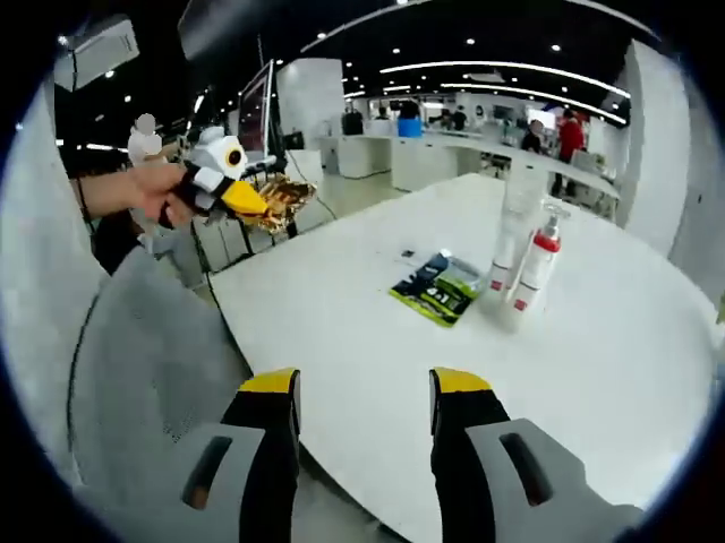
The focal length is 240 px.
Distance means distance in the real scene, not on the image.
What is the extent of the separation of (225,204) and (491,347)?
1.130 feet

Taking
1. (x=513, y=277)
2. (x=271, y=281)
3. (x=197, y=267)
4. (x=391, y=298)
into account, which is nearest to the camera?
(x=513, y=277)

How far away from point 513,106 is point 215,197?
6101 millimetres

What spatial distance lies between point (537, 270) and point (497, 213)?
18.24 inches

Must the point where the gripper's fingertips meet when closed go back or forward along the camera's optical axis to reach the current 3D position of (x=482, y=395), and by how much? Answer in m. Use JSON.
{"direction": "back", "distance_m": 0.050}

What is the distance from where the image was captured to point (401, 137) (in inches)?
105.06

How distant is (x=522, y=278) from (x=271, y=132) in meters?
0.692

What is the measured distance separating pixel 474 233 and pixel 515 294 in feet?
0.952

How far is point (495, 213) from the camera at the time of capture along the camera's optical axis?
606mm

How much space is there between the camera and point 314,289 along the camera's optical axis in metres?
0.378

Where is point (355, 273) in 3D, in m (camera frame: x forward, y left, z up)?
(0.408, 0.016, -0.011)

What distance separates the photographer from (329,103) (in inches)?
148.64

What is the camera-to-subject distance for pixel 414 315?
32.1cm

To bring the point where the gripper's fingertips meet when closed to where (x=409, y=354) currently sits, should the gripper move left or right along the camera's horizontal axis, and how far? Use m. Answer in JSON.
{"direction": "right", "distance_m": 0.042}

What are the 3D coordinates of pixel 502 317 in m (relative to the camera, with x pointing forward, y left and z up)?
(0.279, -0.185, -0.068)

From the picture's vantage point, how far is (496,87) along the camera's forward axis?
3720mm

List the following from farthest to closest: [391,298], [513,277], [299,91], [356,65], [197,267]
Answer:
[356,65], [299,91], [197,267], [391,298], [513,277]

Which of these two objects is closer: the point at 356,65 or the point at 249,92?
the point at 249,92

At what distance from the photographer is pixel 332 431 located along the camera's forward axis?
0.632 ft

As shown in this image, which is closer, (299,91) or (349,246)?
(349,246)

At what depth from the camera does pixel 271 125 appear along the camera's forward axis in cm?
56.3

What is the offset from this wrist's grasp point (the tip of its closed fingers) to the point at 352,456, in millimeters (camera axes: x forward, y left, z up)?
(43, 22, -121)

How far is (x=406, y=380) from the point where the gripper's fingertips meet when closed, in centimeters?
13.6

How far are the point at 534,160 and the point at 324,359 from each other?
2.797 metres

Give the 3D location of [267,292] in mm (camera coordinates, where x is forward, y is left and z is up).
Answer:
(376, 161, -43)

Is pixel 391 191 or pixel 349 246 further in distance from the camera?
pixel 391 191

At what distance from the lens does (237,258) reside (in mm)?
1726
